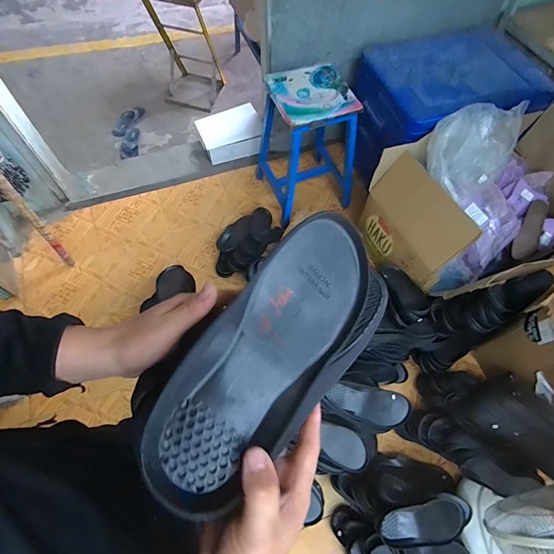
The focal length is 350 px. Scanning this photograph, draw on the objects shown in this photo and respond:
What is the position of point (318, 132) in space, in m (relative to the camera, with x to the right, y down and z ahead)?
(0.189, -0.664, 1.606)

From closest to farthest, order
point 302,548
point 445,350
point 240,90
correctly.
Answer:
1. point 302,548
2. point 445,350
3. point 240,90

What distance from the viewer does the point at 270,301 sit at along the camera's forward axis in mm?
309

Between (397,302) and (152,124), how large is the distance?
64.89 inches

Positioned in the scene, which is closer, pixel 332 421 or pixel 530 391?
pixel 332 421

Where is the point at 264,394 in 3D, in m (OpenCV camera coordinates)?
(-0.010, 0.099, 0.293)

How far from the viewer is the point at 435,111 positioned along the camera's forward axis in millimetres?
1165

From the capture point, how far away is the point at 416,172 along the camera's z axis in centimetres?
125.0

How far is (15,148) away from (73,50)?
4.488 feet

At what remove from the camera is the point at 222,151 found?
1633 mm

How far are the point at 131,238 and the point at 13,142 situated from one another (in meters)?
0.504

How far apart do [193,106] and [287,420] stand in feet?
7.353

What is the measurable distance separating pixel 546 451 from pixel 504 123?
99.0 cm

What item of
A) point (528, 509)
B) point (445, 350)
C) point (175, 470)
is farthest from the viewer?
point (445, 350)

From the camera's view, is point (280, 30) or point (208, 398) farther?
point (280, 30)

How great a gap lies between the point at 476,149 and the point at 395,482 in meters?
1.059

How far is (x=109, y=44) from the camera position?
220.4 cm

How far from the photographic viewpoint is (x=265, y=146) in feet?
5.171

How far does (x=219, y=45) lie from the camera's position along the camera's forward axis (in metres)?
2.331

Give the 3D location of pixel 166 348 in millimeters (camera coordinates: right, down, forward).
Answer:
(-94, 60, 296)

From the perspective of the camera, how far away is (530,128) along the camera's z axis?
1.338m

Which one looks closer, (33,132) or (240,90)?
(33,132)

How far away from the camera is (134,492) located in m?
0.310
